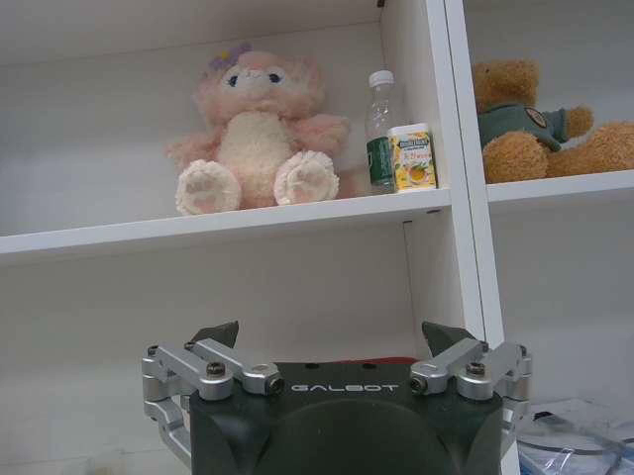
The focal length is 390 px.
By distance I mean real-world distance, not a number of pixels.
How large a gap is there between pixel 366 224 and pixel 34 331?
0.58 m

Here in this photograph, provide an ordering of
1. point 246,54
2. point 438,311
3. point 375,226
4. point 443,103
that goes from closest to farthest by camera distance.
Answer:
point 443,103 → point 438,311 → point 246,54 → point 375,226

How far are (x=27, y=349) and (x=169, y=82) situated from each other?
0.51m

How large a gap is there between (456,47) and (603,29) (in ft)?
1.41

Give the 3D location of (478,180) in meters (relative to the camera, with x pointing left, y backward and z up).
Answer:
(-0.171, -0.398, 0.062)

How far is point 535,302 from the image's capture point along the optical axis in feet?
2.05

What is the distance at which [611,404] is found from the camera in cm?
61.5

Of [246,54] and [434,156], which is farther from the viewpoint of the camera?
[246,54]

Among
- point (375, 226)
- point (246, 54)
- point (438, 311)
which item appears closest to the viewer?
point (438, 311)

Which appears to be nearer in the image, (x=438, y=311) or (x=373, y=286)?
(x=438, y=311)

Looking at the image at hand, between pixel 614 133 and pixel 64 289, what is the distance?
31.96 inches

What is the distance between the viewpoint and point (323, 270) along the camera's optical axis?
2.089 ft

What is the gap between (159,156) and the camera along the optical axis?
2.122 feet

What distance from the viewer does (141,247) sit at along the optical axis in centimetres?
52.5

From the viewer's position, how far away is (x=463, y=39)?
1.322 ft

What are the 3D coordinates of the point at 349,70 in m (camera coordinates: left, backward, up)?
(-0.061, -0.641, 0.282)

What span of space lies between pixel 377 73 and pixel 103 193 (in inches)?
18.87

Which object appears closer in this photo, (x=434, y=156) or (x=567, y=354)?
(x=434, y=156)

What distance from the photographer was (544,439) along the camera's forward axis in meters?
0.45

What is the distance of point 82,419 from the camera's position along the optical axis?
634 mm

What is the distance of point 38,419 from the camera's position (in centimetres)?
63.6

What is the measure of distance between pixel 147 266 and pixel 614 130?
2.212 ft

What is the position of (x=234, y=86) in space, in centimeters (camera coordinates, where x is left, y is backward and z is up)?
(10.7, -52.8, 21.1)
